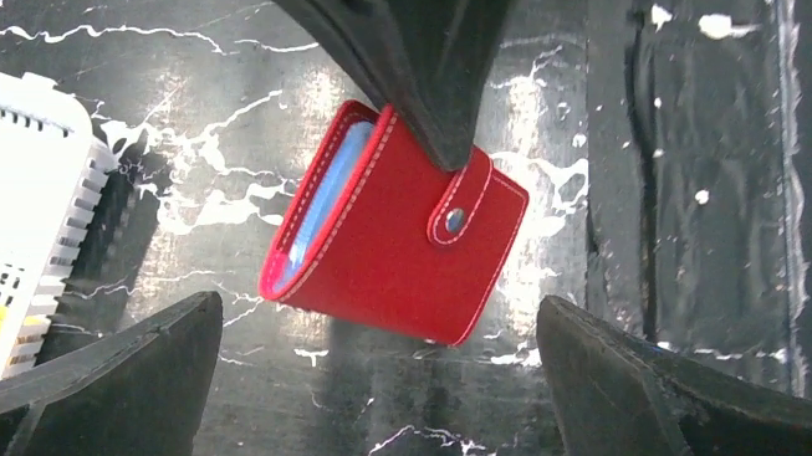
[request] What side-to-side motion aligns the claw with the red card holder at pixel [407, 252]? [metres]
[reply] 0.010 meters to the right
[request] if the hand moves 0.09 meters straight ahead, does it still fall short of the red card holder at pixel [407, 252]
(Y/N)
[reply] N
